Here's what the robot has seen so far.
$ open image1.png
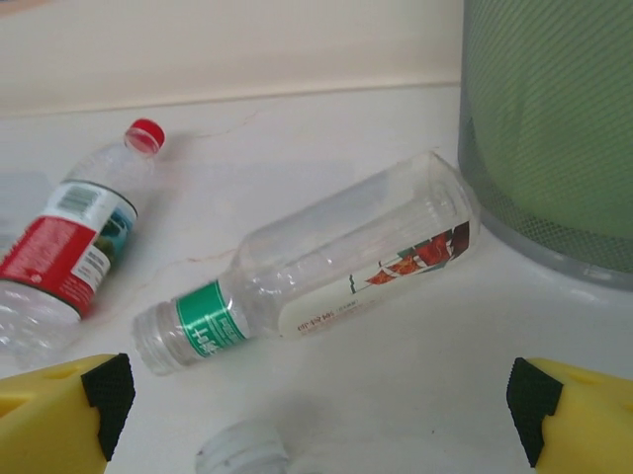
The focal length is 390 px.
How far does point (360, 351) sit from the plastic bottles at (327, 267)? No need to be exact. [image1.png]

About 61mm.

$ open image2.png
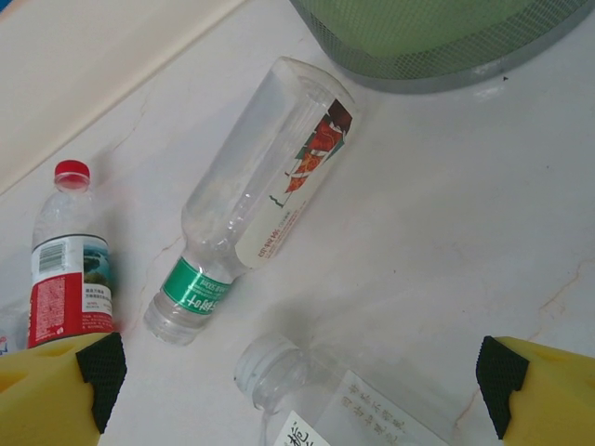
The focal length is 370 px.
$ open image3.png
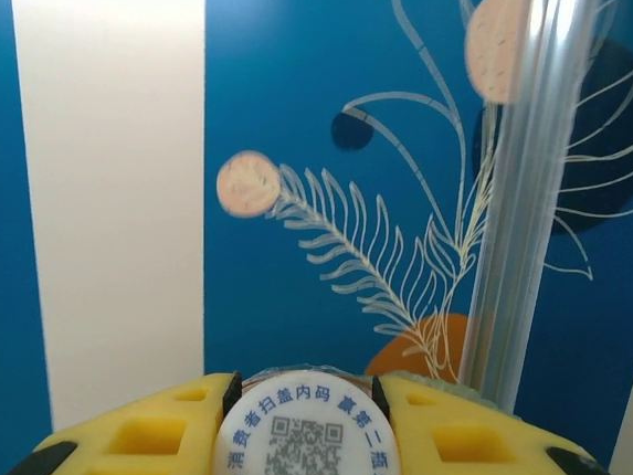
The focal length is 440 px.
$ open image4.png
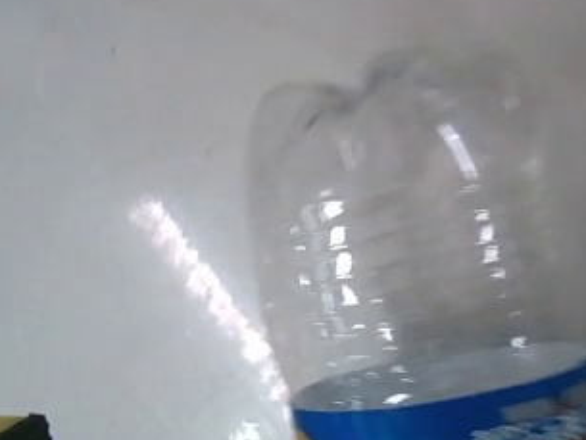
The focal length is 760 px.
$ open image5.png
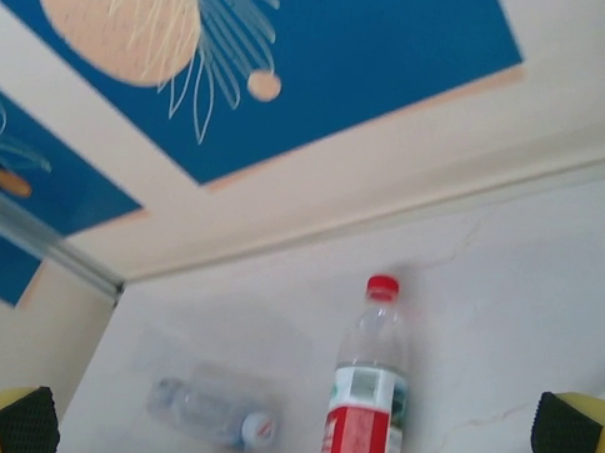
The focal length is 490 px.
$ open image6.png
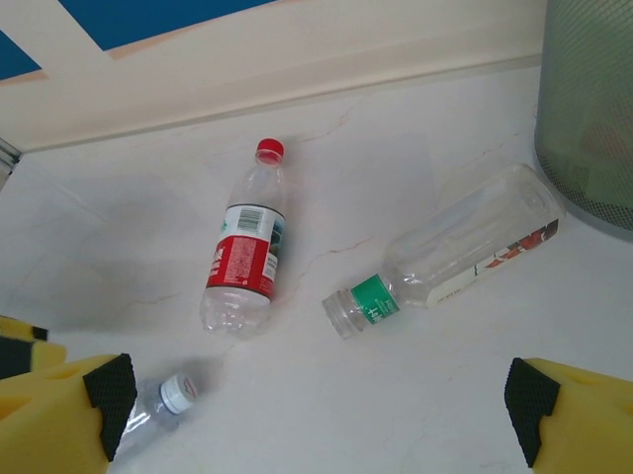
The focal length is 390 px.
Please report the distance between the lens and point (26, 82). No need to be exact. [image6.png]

About 610mm.

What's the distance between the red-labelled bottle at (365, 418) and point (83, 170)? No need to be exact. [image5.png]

About 525mm.

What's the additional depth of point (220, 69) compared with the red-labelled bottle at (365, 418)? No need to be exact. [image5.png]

About 106mm.

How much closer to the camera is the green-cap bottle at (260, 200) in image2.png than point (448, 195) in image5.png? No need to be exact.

339mm.

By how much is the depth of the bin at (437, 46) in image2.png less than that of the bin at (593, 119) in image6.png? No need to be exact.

42mm.

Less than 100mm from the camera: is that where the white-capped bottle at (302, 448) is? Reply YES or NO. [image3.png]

YES.

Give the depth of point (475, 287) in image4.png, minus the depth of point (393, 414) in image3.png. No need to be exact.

106mm.

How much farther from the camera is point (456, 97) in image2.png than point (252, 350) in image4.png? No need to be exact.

33mm.

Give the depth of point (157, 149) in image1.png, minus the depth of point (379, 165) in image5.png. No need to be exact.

-189mm.

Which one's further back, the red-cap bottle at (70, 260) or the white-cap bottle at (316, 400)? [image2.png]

The red-cap bottle.

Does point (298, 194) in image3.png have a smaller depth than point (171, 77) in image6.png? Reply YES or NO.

YES.

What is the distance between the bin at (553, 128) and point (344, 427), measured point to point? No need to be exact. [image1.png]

About 182mm.

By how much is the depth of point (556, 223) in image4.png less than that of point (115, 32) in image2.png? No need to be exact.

233mm.

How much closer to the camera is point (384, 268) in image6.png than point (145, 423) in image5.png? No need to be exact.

305mm.

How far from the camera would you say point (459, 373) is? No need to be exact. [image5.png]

About 428mm.

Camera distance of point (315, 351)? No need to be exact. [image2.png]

About 230mm.

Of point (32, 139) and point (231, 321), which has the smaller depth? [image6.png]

Point (231, 321).

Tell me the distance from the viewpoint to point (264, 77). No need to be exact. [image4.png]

About 204mm.

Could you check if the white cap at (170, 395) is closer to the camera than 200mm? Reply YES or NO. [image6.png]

NO.

